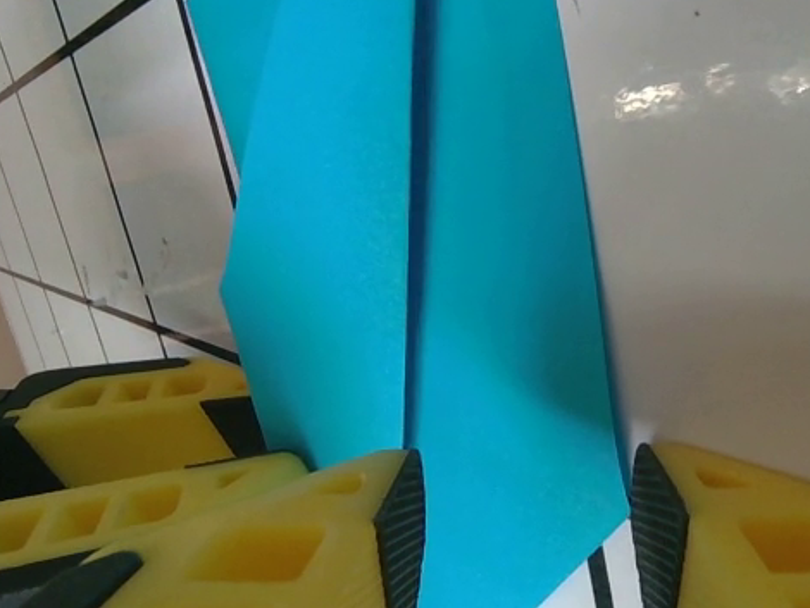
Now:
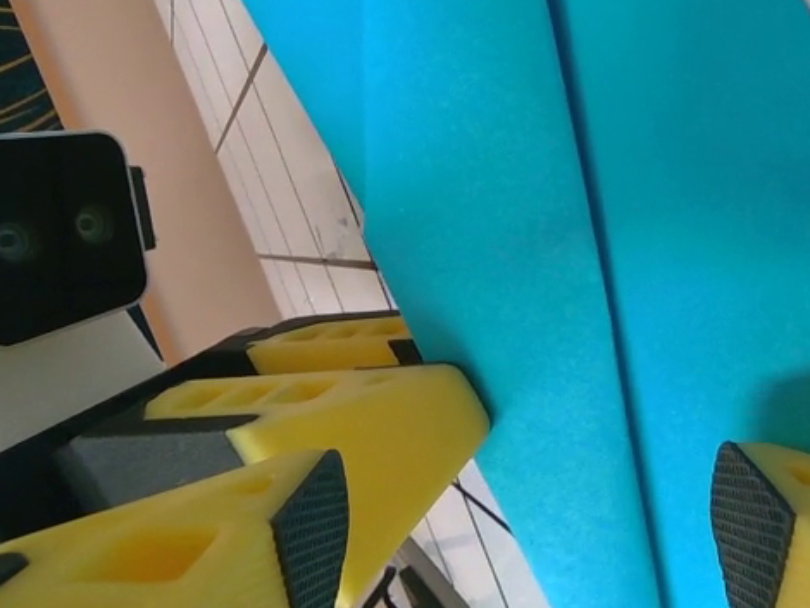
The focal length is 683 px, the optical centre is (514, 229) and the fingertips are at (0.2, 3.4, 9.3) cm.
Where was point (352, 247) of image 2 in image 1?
[129, 300]
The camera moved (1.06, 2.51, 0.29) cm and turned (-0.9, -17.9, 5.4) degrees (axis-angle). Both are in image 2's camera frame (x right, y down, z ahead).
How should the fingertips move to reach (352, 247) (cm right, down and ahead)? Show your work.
Same point in image 1: (129, 300)
Lens distortion: small
With the camera's turn undone = (129, 300) rotated by (0.9, 17.9, -5.4) degrees = (382, 304)
Shift in y = 304 - 247 = 57 px
Pixels from centre = 304 - 229 = 75 px
Depth = (focal length * move down - pixels from centre * move ahead) / shift = (683 * 2.51 - 75 * 0.29) / 57 = (1714.33 - 21.75) / 57 = 1692.58 / 57 = 29.7 cm
Right of the camera = (x - centre x) * depth / focal length = (352 - 514) * 29.7 / 683 = -7.0 cm
Down from the camera = (y - centre y) * depth / focal length = (247 - 229) * 29.7 / 683 = 0.8 cm
From the fingertips = (right, down, depth) - fingertips = (-7.0, 0.8, 29.7) - (0.2, 3.4, 9.3) = (-7.2, -2.6, 20.4) cm
Between the fingers? no
